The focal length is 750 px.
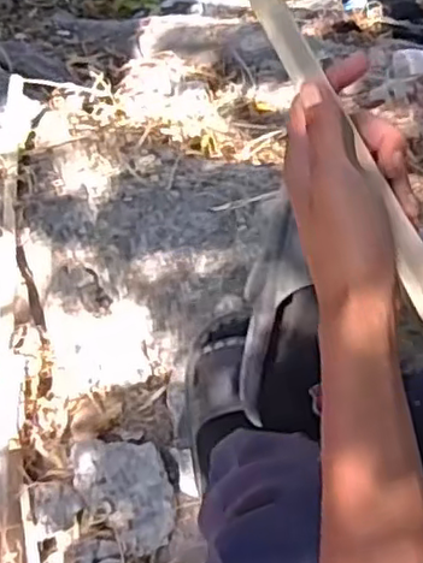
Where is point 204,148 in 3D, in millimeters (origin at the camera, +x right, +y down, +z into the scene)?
(-13, -243, 1356)

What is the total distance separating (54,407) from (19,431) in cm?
5.7

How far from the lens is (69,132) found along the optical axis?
119.5cm

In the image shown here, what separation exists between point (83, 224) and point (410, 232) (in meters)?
0.77

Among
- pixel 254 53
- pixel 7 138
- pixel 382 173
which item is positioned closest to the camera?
pixel 382 173

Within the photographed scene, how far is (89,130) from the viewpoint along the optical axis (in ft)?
3.98

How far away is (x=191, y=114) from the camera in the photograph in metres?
1.48

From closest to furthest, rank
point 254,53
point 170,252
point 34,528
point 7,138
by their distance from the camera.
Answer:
point 34,528
point 170,252
point 7,138
point 254,53

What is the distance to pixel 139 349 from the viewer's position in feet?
3.62

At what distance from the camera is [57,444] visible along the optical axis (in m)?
1.06

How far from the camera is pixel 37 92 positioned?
4.510ft

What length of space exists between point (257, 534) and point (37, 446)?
64.9cm

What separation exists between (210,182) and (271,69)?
18.83 inches

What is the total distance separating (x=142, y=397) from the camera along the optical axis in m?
1.09

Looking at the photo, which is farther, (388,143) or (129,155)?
(129,155)

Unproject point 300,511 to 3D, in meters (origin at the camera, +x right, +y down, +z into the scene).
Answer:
(0.053, 0.134, 0.454)

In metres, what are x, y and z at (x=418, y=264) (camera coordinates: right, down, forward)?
(0.116, -0.010, 0.418)

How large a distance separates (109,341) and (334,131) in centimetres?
75.2

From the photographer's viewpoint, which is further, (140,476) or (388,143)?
(140,476)

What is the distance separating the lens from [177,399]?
1070mm

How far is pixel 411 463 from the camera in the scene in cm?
39.9

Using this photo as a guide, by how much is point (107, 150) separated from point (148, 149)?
0.212 ft

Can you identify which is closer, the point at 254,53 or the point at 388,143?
the point at 388,143
